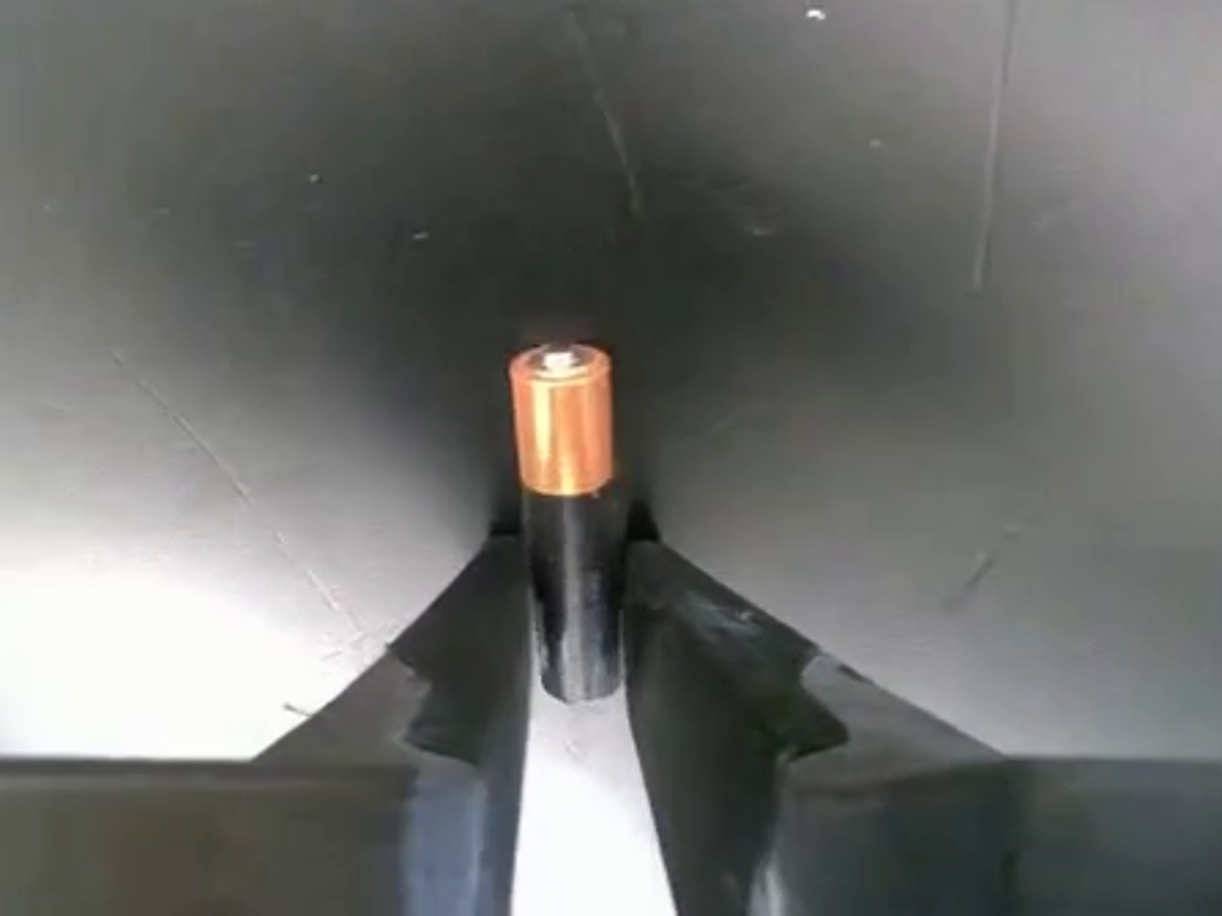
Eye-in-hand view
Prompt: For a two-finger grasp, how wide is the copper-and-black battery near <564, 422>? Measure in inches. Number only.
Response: 0.4

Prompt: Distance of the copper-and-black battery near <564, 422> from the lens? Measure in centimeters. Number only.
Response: 9.3

